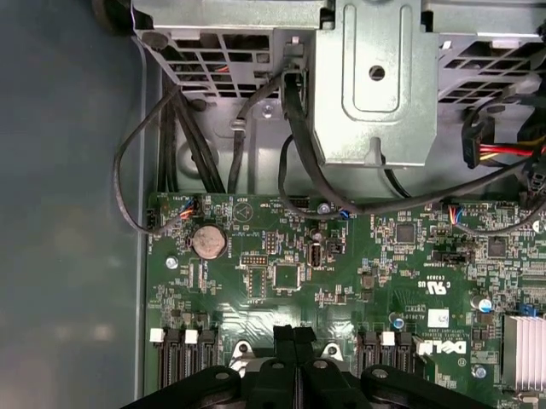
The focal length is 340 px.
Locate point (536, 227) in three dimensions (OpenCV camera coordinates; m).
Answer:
(0.167, 0.012, 0.211)

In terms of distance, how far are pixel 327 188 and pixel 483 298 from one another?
13.0cm

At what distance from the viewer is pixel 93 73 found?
5.91 inches

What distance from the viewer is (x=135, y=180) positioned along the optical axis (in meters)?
0.197

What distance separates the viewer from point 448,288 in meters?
0.211

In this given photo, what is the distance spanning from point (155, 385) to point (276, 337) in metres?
0.112

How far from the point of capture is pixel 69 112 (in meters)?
0.133

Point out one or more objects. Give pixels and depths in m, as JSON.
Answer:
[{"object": "coin battery", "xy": [209, 243], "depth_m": 0.207}, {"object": "motherboard", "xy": [341, 273], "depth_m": 0.212}, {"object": "grey metal bracket", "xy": [375, 85], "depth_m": 0.130}]

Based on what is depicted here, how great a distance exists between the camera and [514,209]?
0.211 meters

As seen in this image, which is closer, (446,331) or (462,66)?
(462,66)

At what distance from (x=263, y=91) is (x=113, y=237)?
115 millimetres

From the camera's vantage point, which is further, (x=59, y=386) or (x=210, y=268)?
(x=210, y=268)

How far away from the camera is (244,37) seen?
5.59 inches

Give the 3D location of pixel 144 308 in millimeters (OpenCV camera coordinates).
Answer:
(-81, 64, 213)

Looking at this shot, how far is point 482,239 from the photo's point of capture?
0.211 m

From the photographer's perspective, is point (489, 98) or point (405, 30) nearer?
point (405, 30)

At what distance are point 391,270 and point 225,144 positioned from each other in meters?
0.136

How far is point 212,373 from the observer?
106 millimetres
